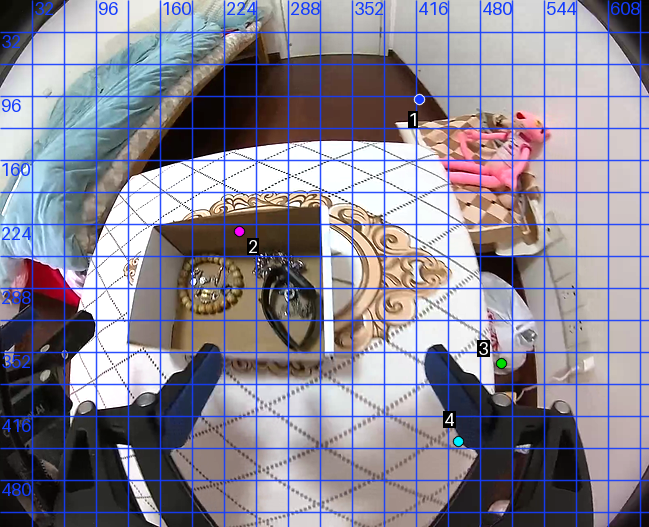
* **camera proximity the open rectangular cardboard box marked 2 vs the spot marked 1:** open rectangular cardboard box marked 2
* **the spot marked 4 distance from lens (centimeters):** 17.7
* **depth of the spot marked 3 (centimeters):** 47.9
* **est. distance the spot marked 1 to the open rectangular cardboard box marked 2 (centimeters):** 155.6
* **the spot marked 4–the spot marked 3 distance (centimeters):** 43.9
